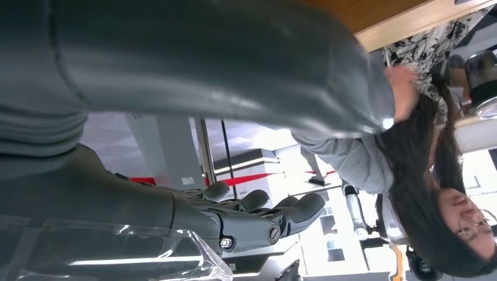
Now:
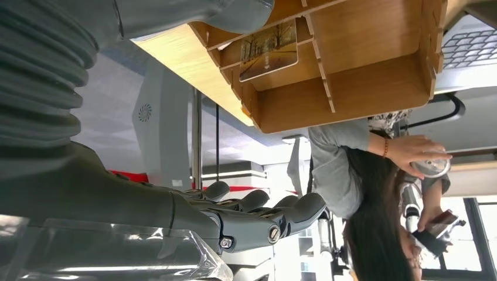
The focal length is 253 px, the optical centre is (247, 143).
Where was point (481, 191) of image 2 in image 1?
out of view
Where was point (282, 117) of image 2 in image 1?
[346, 14]
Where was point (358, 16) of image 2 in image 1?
out of view
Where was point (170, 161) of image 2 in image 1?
[176, 158]
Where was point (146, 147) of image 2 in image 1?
[146, 148]
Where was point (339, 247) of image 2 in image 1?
[374, 221]
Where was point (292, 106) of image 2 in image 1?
out of view
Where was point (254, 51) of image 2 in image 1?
out of view
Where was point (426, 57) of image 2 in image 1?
out of view
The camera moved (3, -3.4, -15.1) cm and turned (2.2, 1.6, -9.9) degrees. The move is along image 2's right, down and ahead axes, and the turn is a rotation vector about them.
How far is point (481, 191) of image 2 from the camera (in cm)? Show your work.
Match in image 1: out of view, so can't triangulate
Depth ≈ 211.3 cm
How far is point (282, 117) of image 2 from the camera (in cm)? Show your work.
Match in image 1: (346, 14)
Lens distortion: small
With the camera's turn undone = (346, 14) rotated by (-2.2, -1.6, 9.9) degrees = (356, 45)
Disparity in x = 356 − 282 = 74 px
Pixels from centre = 356 − 247 = 109 px
Depth = (focal length × move right − pixels from centre × move ahead) / disparity = (253 × 3 − 109 × (-15.1)) / 74 = (759 − (-1645.9)) / 74 = 2404.9 / 74 = 32.5 cm
